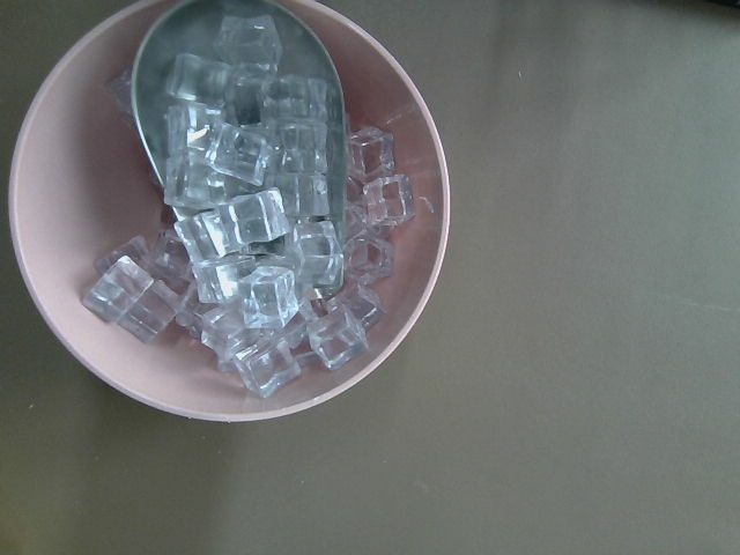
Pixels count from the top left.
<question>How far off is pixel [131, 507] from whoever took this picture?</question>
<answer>34.1 cm</answer>
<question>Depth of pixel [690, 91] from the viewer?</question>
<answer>35.1 cm</answer>
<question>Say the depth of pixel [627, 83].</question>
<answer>34.9 cm</answer>
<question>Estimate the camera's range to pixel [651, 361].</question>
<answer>35.6 cm</answer>
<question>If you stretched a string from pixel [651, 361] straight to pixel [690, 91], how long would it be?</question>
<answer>18.0 cm</answer>
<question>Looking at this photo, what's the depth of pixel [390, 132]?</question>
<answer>28.8 cm</answer>
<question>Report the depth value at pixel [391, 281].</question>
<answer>29.8 cm</answer>
